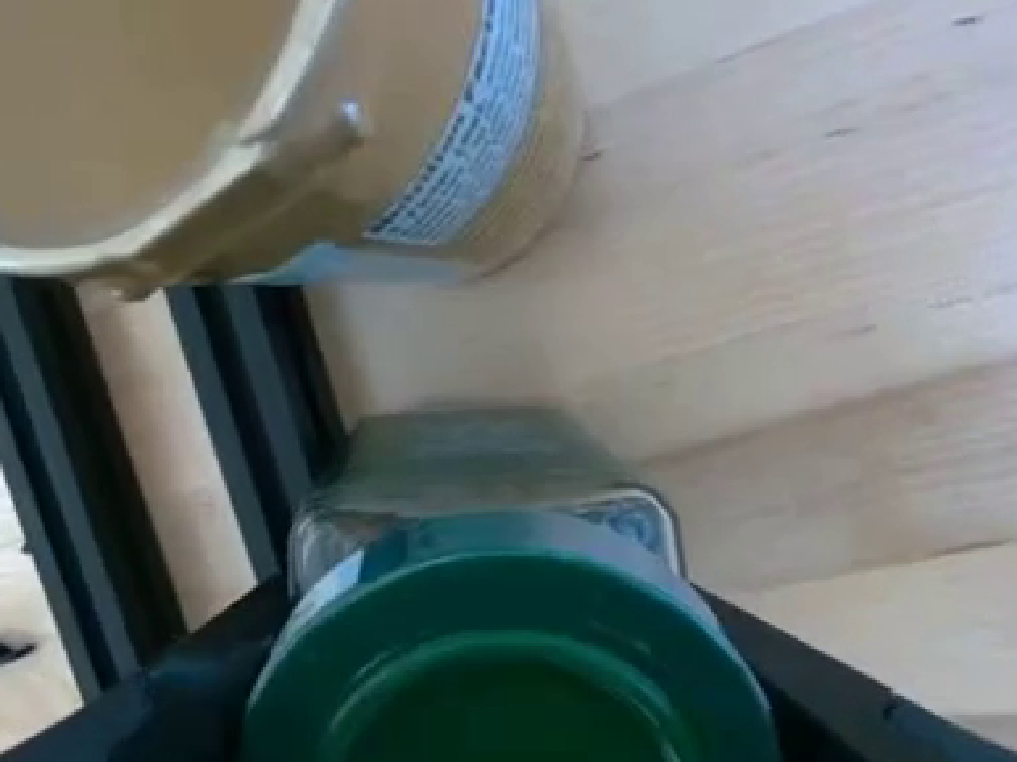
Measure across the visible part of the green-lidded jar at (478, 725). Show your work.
Real size ≈ 4.3 cm
Endpoints: (246, 725), (770, 725)
Apparent size = 770 − 246 = 524 px
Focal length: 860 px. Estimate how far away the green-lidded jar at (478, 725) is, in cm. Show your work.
Depth = focal length × real size / apparent size = 860 × 4.3 / 524 = 7.1 cm
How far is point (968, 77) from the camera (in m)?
0.140
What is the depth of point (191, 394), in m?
0.200
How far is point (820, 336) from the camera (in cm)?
15.5
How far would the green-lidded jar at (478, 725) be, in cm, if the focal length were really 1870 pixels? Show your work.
Depth = focal length × real size / apparent size = 1870 × 4.3 / 524 = 15.3 cm
